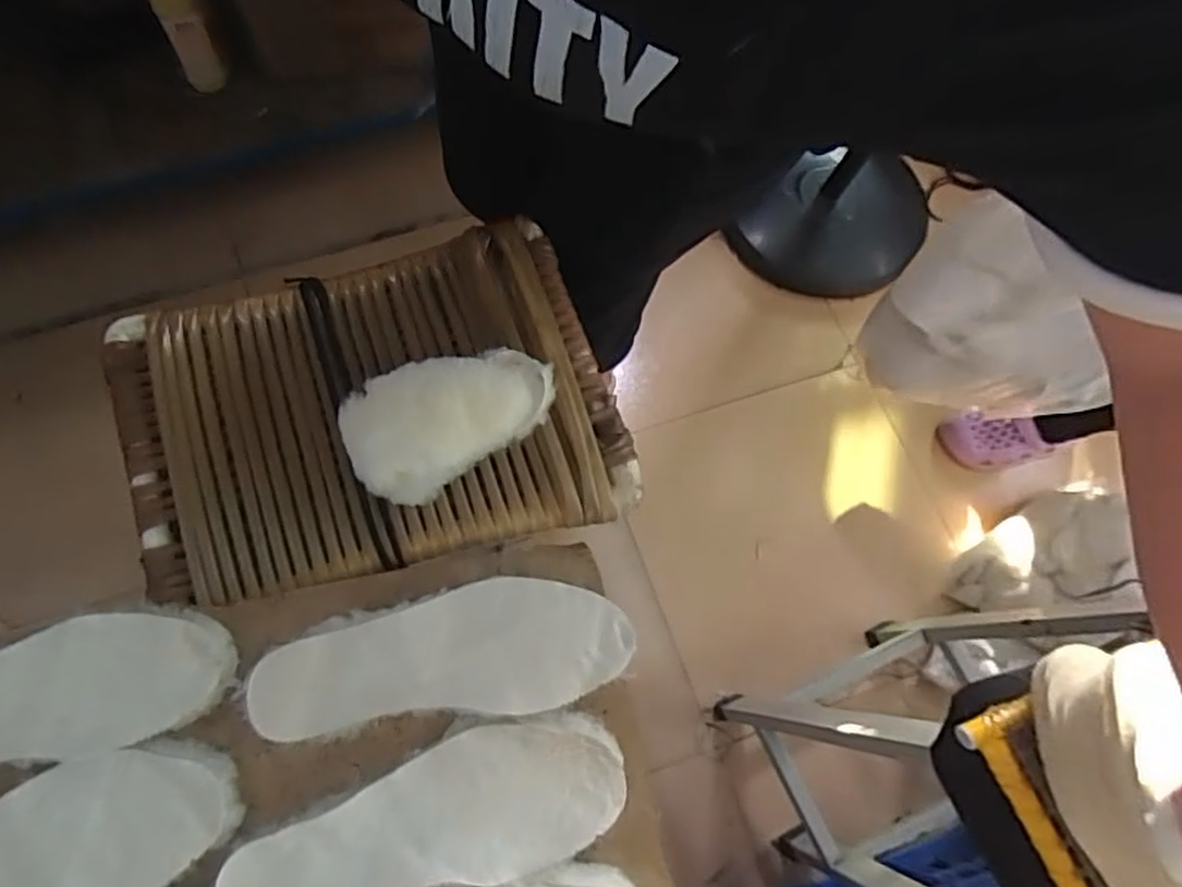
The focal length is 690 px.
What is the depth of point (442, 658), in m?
0.478
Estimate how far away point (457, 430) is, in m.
0.522
